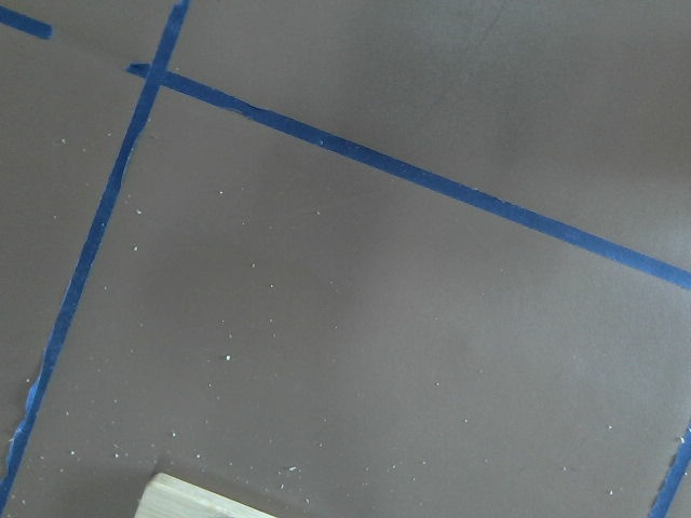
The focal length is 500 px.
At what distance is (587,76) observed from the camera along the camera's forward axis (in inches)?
12.12

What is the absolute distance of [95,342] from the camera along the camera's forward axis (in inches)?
12.75

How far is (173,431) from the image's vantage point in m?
0.33

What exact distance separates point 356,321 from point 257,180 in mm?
109

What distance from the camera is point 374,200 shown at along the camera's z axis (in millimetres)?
315

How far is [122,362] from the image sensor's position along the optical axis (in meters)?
0.32

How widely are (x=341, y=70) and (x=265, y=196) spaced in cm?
9.2

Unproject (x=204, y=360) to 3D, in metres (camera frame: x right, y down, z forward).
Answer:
(-0.092, 0.067, 0.323)

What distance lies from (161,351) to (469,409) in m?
0.20

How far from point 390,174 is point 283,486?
21.3 centimetres

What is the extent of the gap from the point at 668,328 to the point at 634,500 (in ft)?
0.37

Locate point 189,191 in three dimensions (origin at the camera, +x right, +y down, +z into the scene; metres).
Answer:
(-0.100, -0.042, 0.318)

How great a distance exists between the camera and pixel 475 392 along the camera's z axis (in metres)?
0.32

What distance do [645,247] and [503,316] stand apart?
98mm

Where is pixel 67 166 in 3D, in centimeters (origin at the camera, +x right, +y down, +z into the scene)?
(-17.9, -5.8, 31.9)

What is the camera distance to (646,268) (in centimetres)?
31.2

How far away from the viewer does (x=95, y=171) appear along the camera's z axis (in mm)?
319

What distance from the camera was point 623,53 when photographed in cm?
30.7
